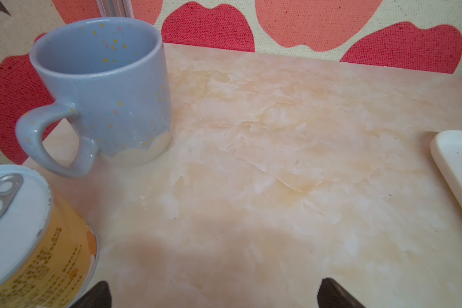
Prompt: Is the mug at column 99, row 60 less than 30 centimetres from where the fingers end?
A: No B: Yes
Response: B

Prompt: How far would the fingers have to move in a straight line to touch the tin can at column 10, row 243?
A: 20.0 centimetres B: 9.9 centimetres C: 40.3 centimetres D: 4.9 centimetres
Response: B

